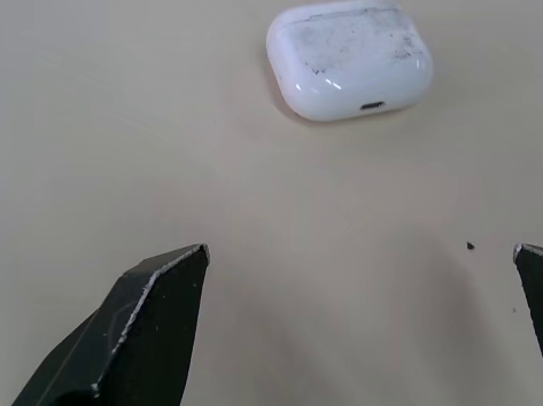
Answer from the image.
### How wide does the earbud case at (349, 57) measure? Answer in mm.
Roughly 49 mm.

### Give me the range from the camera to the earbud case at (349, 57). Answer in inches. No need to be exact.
It's about 5 in away.

